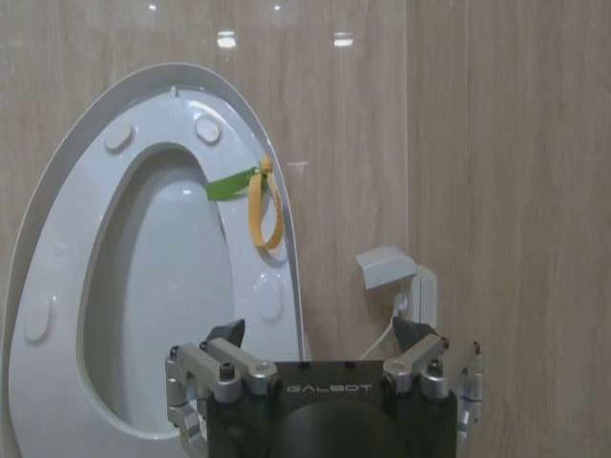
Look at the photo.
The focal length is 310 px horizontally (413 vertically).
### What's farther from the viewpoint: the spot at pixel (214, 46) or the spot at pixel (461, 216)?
spot at pixel (214, 46)

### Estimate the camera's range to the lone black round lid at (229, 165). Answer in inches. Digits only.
Not in this picture

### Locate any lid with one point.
(57, 248)

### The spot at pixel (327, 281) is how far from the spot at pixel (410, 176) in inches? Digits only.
10.2

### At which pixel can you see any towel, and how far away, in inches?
No towel visible

